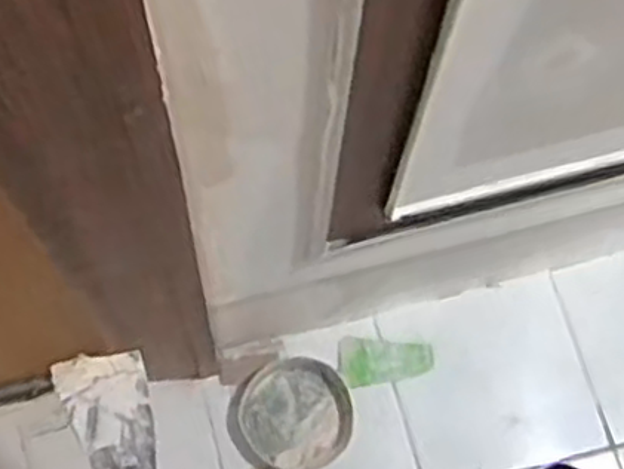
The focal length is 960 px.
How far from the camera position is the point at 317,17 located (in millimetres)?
696

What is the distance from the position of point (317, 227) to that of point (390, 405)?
0.591 m

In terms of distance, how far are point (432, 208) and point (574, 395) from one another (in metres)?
0.641

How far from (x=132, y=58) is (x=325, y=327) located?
1044 mm

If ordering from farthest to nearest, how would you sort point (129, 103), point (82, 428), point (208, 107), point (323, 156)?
point (323, 156) → point (208, 107) → point (129, 103) → point (82, 428)

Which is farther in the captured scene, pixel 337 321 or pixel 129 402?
pixel 337 321

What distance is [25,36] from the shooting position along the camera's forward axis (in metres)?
0.581

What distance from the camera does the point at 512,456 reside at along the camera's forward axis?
63.01 inches

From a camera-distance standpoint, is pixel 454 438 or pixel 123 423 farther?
pixel 454 438

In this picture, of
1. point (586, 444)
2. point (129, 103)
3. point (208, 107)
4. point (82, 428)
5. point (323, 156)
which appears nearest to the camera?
point (82, 428)

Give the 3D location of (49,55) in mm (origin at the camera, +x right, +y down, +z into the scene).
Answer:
(-168, -115, 608)

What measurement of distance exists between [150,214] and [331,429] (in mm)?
774

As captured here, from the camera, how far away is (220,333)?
1.564m

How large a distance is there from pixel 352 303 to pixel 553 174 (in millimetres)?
644

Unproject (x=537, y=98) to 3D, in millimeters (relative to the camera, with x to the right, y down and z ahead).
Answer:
(213, -128, 946)

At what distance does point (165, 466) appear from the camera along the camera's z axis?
1.458 metres

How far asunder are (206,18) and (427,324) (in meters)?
1.035

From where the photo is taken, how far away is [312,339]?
5.264ft

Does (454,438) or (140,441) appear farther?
(454,438)

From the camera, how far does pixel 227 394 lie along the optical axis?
154.8cm

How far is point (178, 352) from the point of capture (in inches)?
51.28

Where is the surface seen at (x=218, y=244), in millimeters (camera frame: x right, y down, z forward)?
(-106, 11, 1074)

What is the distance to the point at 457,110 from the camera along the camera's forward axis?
0.967m
